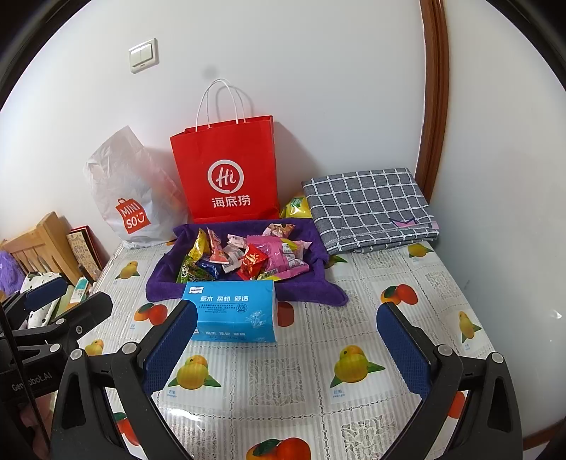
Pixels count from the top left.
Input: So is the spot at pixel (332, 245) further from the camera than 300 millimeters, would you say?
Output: Yes.
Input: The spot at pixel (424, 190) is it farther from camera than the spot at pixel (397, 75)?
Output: Yes.
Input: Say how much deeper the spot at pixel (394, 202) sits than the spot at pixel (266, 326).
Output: About 250 millimeters.
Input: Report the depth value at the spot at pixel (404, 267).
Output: About 428 millimeters.
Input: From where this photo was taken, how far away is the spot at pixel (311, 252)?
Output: About 454 millimeters.
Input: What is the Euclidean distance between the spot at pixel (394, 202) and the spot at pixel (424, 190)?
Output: About 176 millimeters.
